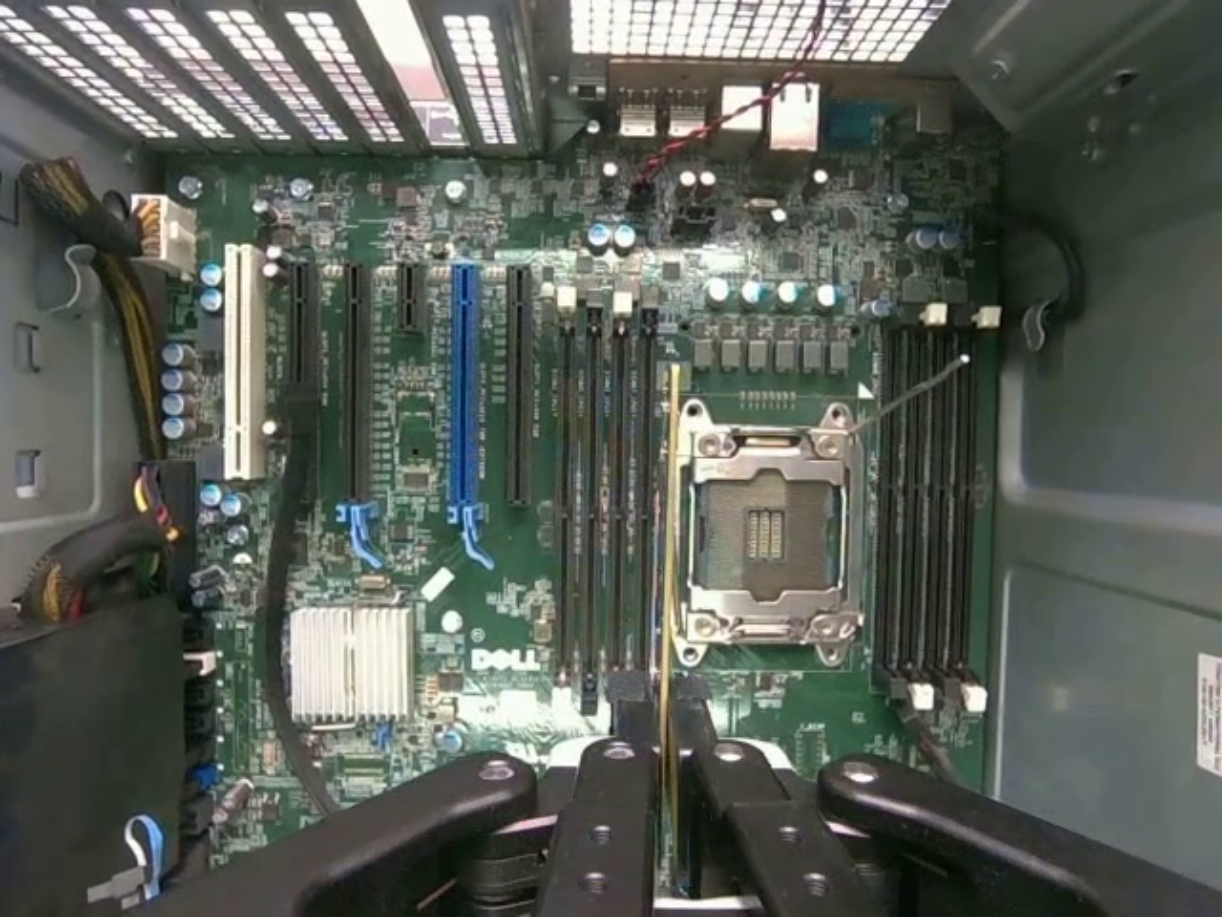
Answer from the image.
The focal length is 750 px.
If a marble started at the silver heatsink and rolled straight toward the right edge of the photo, would it cross the photo's centre line? Return JSON. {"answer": "yes"}
If something were placed exactly halfway between the empty processor socket and the silver heatsink, would it appear to the left of the empty processor socket? Return JSON. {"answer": "yes"}
